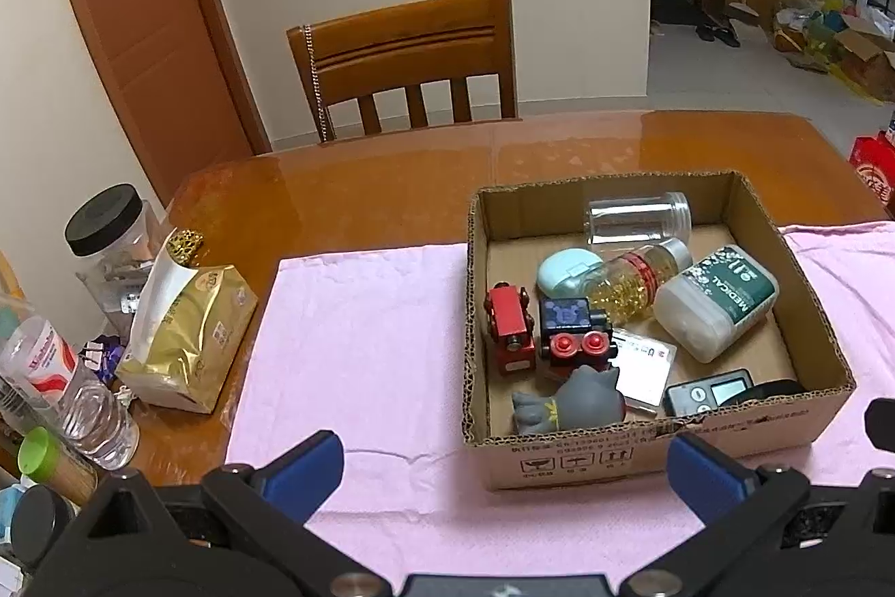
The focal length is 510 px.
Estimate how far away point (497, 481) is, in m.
0.317
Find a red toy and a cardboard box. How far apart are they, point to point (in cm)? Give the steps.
Red toy: pixel (505, 302), depth: about 35.7 cm
Cardboard box: pixel (517, 225), depth: about 46.5 cm
Gap in the image plane: about 7.5 cm
Depth gap = 46.5 - 35.7 = 10.8 cm
Straight-line distance = sqrt(gap in the image plane^2 + depth gap^2) = sqrt(7.5^2 + 10.8^2) = 13.1 cm
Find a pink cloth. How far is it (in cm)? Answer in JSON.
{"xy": [411, 505], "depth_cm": 33.0}
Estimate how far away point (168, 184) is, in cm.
140.1
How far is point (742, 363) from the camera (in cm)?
36.2
